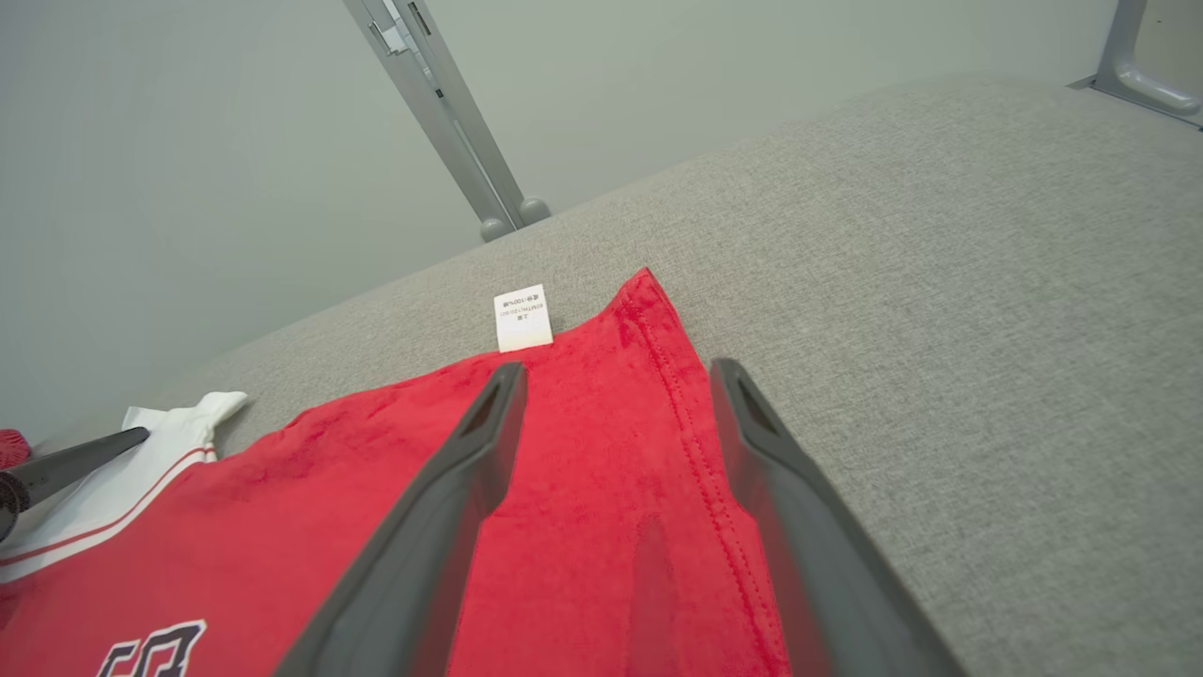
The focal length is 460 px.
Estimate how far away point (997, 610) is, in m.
0.114
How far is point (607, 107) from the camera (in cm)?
55.9
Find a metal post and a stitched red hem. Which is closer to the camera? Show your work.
Metal post: at (442, 114), depth ≈ 54.9 cm
Stitched red hem: at (695, 451), depth ≈ 16.4 cm
Depths: 16.4 < 54.9
Answer: stitched red hem
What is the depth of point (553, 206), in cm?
64.8
